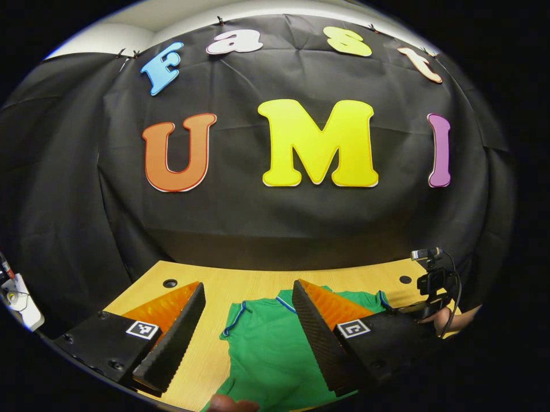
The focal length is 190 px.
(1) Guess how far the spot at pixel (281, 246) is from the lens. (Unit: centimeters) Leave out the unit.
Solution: 55.7
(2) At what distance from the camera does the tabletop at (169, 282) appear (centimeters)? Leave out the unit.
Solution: 48.4
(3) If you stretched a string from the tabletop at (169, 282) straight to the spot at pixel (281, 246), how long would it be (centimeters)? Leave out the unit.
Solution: 40.1
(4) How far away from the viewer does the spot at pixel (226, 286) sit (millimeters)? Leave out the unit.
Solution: 511
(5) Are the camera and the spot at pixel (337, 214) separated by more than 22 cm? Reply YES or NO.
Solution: YES
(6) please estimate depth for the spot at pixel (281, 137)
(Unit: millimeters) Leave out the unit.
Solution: 481
